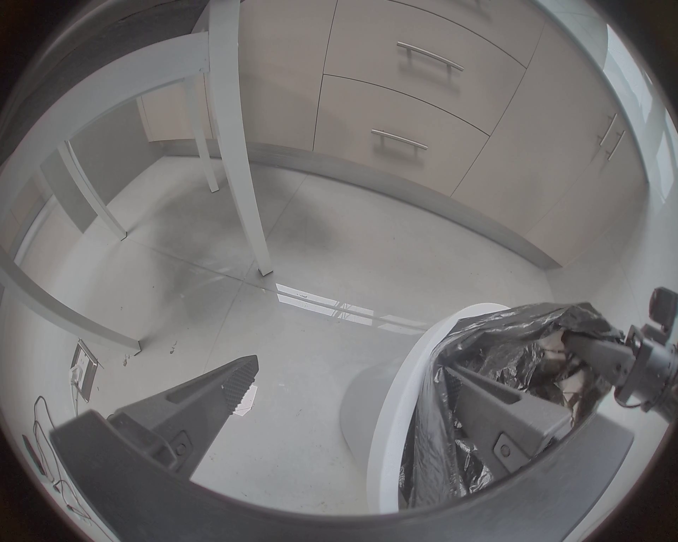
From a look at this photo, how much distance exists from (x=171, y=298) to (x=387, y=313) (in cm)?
47.3

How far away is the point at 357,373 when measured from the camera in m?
0.311

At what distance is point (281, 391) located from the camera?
0.271 metres

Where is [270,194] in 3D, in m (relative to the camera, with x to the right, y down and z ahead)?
(-0.208, -0.237, 0.515)

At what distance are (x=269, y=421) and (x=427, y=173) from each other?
694mm

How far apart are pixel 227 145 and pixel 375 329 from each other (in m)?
0.380

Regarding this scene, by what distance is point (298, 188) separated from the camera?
1.808ft

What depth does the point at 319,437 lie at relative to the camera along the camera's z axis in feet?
0.788

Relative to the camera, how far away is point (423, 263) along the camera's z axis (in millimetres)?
482

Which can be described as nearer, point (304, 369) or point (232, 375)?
point (232, 375)

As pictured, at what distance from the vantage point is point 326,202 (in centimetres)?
53.6

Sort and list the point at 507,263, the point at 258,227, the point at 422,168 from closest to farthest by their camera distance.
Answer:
the point at 258,227
the point at 422,168
the point at 507,263

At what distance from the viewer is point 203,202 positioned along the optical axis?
0.454 m

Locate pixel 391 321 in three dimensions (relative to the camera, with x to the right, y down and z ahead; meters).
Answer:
(0.113, 0.107, 0.376)

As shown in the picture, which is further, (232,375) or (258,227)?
(258,227)

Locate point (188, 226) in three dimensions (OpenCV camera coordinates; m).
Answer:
(-0.408, -0.125, 0.404)

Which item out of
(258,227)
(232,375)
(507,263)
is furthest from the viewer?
(507,263)

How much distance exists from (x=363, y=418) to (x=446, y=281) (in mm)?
396

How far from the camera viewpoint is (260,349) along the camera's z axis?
0.987 ft

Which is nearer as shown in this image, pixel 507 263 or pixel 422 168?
pixel 422 168

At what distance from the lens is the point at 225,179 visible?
0.524 meters

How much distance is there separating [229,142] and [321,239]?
12.65 inches

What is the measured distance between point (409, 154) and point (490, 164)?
0.799 ft
